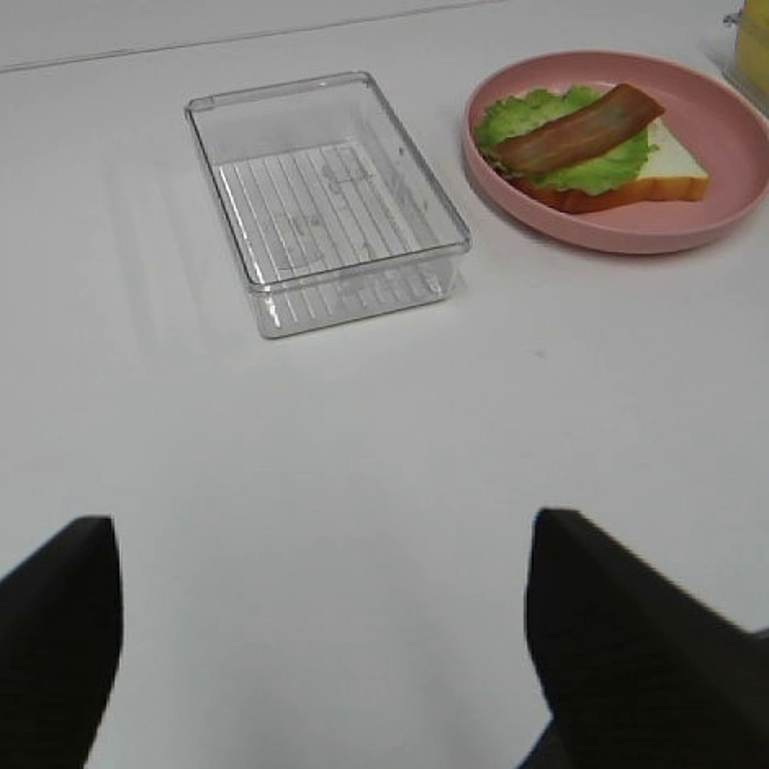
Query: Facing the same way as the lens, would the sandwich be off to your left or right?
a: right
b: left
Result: a
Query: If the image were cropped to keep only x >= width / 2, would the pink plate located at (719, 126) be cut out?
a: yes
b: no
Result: b
